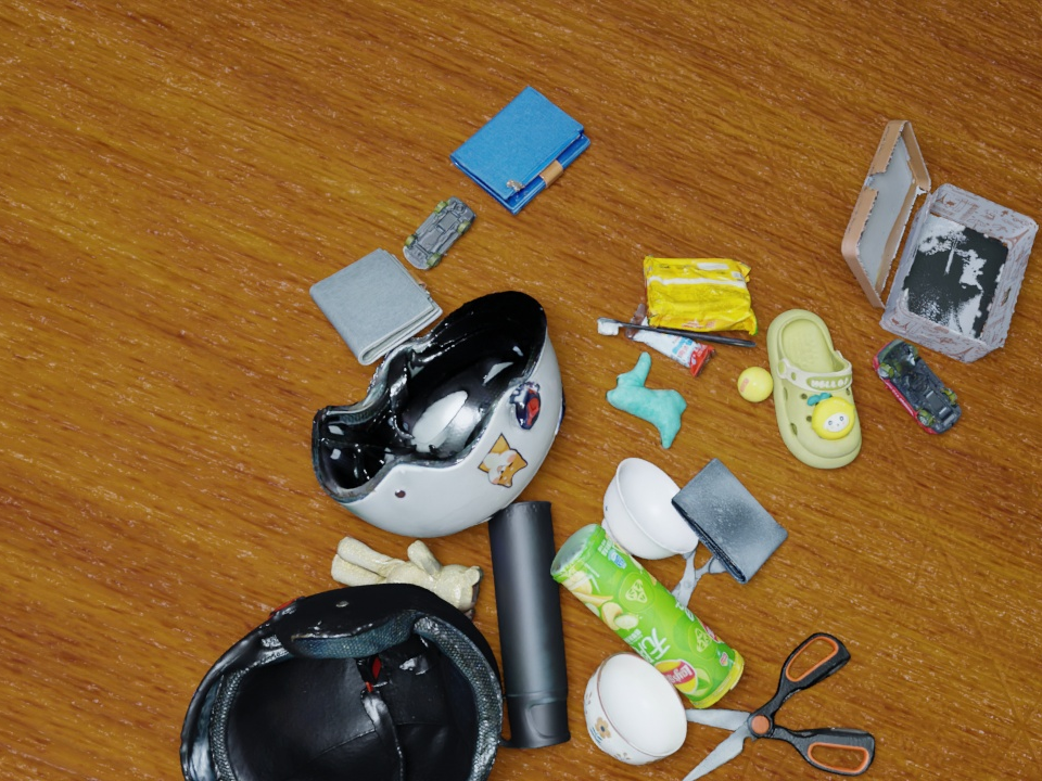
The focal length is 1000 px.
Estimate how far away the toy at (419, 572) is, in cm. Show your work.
Edges: (336, 551), (479, 587)
Actual size ≈ 15.1 cm
Apparent size = √((479 - 336)² + (587 - 551)²) = 147 px
Distance = focal length × actual size / apparent size = 1000 × 15.1 / 147 = 102.7 cm
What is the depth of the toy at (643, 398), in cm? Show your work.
Edges: (617, 376), (680, 427)
Actual size ≈ 9.1 cm
Apparent size = √((680 - 617)² + (427 - 376)²) = 81 px
Distance = focal length × actual size / apparent size = 1000 × 9.1 / 81 = 112.3 cm
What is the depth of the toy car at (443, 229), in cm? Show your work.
Edges: (465, 204), (411, 265)
Actual size ≈ 9.2 cm
Apparent size = √((465 - 411)² + (265 - 204)²) = 81 px
Distance = focal length × actual size / apparent size = 1000 × 9.2 / 81 = 113.6 cm
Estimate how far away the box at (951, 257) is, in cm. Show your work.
Edges: (888, 122), (971, 362)
Actual size ≈ 29.2 cm
Apparent size = √((971 - 888)² + (362 - 122)²) = 254 px
Distance = focal length × actual size / apparent size = 1000 × 29.2 / 254 = 115.0 cm
